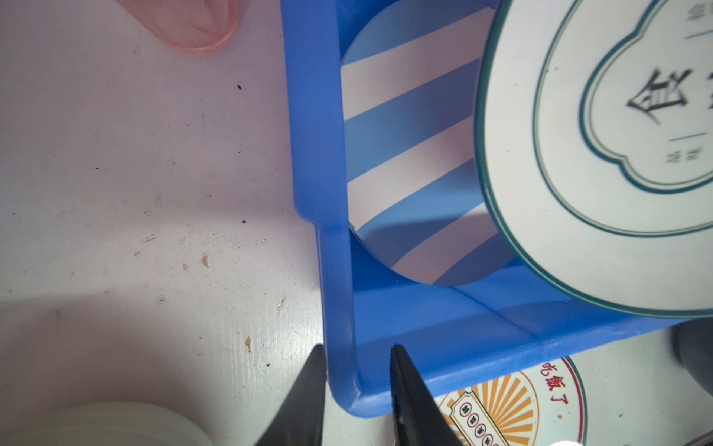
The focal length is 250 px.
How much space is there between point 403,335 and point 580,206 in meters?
0.110

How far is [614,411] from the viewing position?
0.296 metres

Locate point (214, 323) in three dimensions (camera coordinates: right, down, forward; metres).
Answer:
(-0.100, 0.068, 0.174)

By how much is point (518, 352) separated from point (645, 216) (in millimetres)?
91

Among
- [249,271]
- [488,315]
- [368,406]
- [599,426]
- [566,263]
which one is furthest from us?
[599,426]

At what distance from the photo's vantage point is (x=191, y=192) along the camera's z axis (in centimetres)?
16.6

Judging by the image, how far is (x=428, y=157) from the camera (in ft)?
0.591

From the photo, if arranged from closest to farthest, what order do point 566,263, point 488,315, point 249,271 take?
point 566,263 → point 488,315 → point 249,271

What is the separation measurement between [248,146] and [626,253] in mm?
228

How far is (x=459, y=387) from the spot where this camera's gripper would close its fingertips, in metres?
0.058

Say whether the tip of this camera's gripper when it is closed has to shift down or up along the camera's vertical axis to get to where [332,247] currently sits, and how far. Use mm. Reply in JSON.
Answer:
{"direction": "up", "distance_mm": 41}

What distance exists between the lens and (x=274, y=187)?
0.586 feet

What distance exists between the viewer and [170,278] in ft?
0.543

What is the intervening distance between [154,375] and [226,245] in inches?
3.64

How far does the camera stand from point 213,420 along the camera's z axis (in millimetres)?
178

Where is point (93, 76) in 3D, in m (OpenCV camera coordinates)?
(-0.158, -0.079, 0.148)

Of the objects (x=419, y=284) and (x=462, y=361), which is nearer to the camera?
(x=462, y=361)

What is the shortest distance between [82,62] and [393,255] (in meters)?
0.219

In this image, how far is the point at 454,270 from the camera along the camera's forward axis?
0.191m

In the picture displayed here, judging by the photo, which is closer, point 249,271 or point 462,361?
point 462,361

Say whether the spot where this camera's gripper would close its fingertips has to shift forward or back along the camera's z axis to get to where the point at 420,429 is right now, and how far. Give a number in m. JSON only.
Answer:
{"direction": "back", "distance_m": 0.036}

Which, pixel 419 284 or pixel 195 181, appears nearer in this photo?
pixel 195 181

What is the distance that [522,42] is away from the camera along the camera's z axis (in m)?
0.099

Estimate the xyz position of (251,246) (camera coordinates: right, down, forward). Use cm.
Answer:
(-7.6, 1.8, 17.7)

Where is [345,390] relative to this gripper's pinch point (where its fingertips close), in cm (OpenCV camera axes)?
(-0.4, 1.3, 0.5)

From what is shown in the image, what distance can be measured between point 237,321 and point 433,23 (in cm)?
24.2

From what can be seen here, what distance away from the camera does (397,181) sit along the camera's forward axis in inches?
6.90
